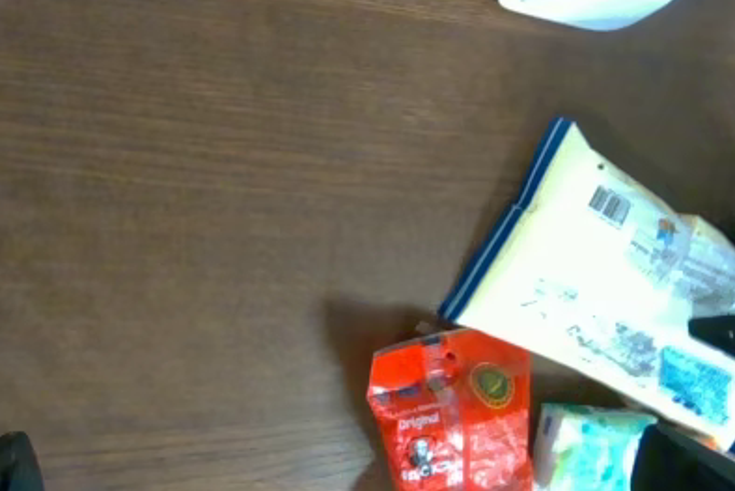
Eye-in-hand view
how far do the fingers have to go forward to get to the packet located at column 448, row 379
The packet located at column 448, row 379: 207 mm.
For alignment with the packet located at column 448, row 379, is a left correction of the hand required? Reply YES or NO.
NO.
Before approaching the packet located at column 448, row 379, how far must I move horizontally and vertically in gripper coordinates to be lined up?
Move 60 mm right and 146 mm down.
